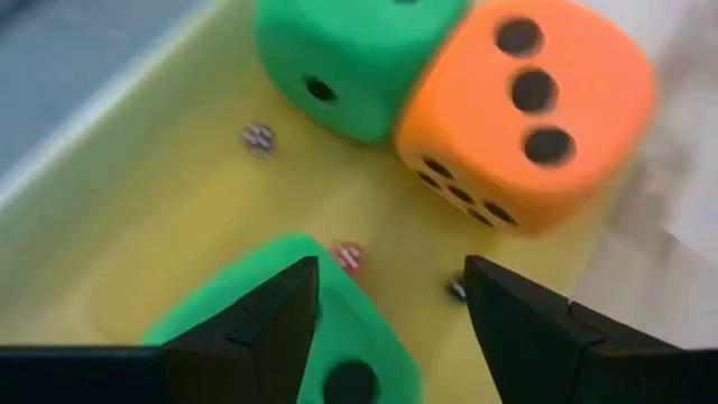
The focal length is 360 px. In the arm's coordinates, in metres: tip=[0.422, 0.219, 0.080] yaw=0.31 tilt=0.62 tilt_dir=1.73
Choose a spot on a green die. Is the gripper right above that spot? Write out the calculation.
Green die: at (350, 326)
Spot straight below the gripper: (363, 284)
Error right in the picture ≈ -0.013 m
Error up in the picture ≈ -0.017 m
Picture right, in the arm's axes = (cos(yaw), sin(yaw)) = (cos(0.31), sin(0.31)) = (0.952, 0.305)
Picture up, in the arm's axes = (-sin(yaw), cos(yaw)) = (-0.305, 0.952)
Move = error right × picture right + error up × picture up = -0.013 × (0.952, 0.305) + (-0.017) × (-0.305, 0.952) = (-0.007, -0.020) m
New position = tip + move = (0.422, 0.219) + (-0.007, -0.020) = (0.415, 0.199) m
Length of the move = √((-0.007)² + (-0.020)²) = 0.021 m
Lined up (within 0.02 m)? 0.021 ≥ 0.02, so no
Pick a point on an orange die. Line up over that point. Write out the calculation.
Orange die: at (527, 107)
Spot straight below the gripper: (363, 284)
Error right in the picture ≈ 0.053 m
Error up in the picture ≈ 0.061 m
Picture right, in the arm's axes = (cos(yaw), sin(yaw)) = (cos(0.31), sin(0.31)) = (0.952, 0.305)
Picture up, in the arm's axes = (-sin(yaw), cos(yaw)) = (-0.305, 0.952)
Move = error right × picture right + error up × picture up = 0.053 × (0.952, 0.305) + 0.061 × (-0.305, 0.952) = (0.032, 0.074) m
New position = tip + move = (0.422, 0.219) + (0.032, 0.074) = (0.454, 0.293) m
Length of the move = √(0.032² + 0.074²) = 0.081 m
Lined up before moving (within 0.02 m)? 0.081 ≥ 0.02, so no
